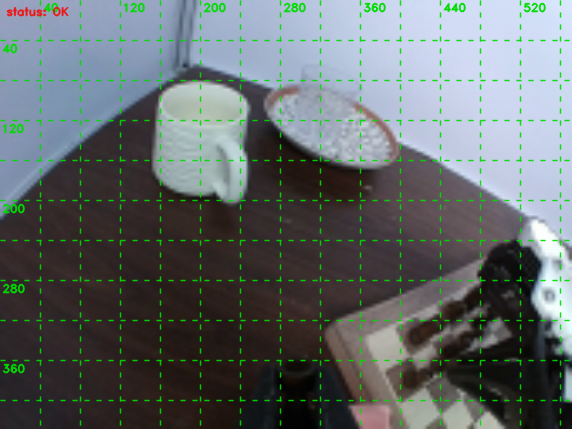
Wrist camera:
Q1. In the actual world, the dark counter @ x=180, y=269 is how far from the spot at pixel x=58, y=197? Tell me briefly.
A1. Approximately 16.0 centimeters.

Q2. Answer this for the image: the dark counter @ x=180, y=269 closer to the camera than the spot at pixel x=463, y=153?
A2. Yes

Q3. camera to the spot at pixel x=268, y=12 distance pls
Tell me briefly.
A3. 44.2 centimeters.

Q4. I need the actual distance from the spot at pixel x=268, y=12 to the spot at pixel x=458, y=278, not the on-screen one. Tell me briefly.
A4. Straight line: 51.1 centimeters.

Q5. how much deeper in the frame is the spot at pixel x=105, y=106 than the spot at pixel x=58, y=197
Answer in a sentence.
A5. It's 13.7 centimeters farther away.

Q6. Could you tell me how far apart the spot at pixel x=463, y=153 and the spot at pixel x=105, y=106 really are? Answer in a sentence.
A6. My estimate is 64.5 centimeters.

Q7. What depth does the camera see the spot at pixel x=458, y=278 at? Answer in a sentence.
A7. The depth is 30.5 centimeters.

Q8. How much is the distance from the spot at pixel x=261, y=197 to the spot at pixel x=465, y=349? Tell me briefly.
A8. Estimated: 26.0 centimeters.

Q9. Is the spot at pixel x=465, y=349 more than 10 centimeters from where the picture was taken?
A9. Yes

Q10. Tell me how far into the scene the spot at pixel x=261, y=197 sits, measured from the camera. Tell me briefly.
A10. Roughly 32.9 centimeters from the viewpoint.

